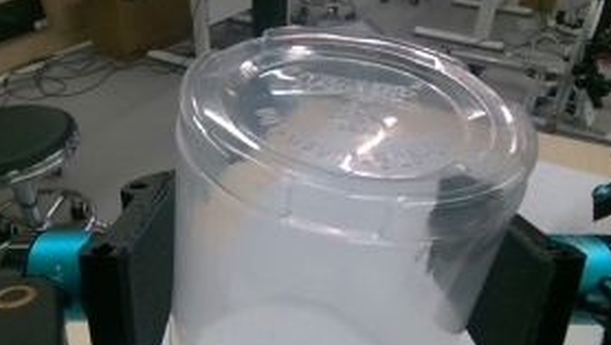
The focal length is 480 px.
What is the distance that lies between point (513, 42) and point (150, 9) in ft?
6.42

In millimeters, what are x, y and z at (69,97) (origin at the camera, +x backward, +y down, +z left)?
(-2129, -344, 1086)

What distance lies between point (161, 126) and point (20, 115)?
82.6cm

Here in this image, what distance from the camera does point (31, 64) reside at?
242.3cm

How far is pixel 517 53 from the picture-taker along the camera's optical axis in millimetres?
2614

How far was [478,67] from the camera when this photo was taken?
8.169 feet

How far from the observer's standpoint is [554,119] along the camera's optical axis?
1.93m

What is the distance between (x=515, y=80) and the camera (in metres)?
2.35

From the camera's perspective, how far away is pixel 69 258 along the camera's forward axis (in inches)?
3.04

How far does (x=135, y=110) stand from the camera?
2.04m

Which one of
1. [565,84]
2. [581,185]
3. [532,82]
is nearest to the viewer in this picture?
[581,185]

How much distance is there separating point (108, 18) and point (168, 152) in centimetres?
105.9

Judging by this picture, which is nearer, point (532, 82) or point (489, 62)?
point (532, 82)

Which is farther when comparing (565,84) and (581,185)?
(565,84)

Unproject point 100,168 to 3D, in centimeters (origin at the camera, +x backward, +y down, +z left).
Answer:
(-167.6, -1.6, 74.5)

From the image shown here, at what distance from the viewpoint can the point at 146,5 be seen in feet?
8.06

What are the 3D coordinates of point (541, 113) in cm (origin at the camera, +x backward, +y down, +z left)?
(-203.9, -23.8, -95.6)

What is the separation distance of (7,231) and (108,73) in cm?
130.7

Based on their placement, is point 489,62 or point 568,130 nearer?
point 568,130

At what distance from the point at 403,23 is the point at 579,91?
1378 mm

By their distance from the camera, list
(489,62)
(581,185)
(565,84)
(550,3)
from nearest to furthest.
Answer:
1. (581,185)
2. (565,84)
3. (489,62)
4. (550,3)

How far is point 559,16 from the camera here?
9.997 ft

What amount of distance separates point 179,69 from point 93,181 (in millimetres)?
993
